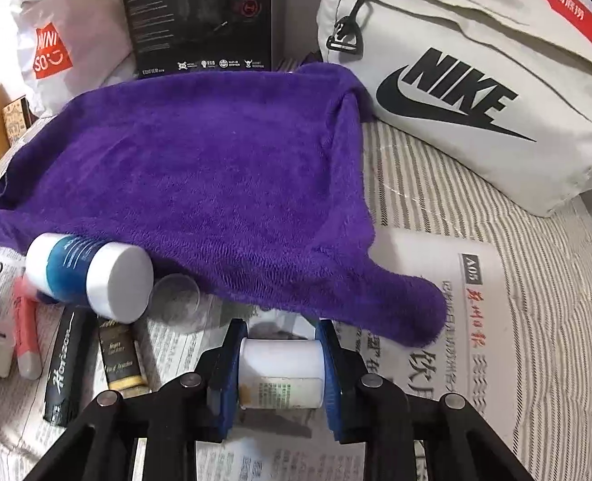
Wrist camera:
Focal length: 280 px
Along the viewing direction, how far away is pixel 251,127? Answer: Pixel 251,127 sits about 226 mm away.
Can you tell if pixel 267,248 is more than 56 mm away from the camera? Reply YES or NO. Answer: YES.
Using depth, how far is pixel 450,265 from pixel 159,131? Answer: Roughly 264 mm.
